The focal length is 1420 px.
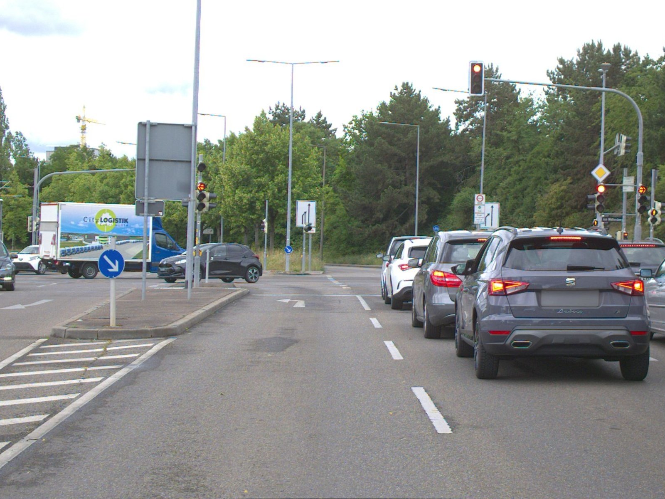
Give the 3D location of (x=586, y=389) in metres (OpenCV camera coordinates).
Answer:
(2.44, 1.34, 13.66)

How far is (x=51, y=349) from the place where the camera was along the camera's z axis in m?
18.1

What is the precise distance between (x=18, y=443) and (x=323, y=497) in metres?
2.81

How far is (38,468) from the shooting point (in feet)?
29.7

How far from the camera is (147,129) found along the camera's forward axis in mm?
29520

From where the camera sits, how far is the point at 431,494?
27.3ft

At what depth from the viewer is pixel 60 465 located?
921 cm

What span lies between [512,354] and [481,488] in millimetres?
5289

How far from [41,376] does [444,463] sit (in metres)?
6.53

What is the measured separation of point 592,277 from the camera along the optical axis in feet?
44.7

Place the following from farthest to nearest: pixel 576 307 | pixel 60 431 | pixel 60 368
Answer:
pixel 60 368 > pixel 576 307 > pixel 60 431

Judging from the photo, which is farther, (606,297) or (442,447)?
(606,297)

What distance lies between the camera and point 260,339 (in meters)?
20.1

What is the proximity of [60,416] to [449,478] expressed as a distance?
3.90 metres

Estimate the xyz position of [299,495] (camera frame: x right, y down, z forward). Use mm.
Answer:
(-193, 1411, 8238)

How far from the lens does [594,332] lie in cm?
1364

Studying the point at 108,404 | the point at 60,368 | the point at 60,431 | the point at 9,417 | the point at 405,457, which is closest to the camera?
the point at 405,457

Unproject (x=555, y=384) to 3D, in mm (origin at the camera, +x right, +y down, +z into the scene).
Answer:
(2213, 1328, 14143)

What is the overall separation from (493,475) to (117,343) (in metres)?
11.0

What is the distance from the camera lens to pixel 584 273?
13718 mm

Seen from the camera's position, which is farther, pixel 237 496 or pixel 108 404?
pixel 108 404

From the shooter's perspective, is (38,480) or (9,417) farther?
(9,417)

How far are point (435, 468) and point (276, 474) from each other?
1.05 metres
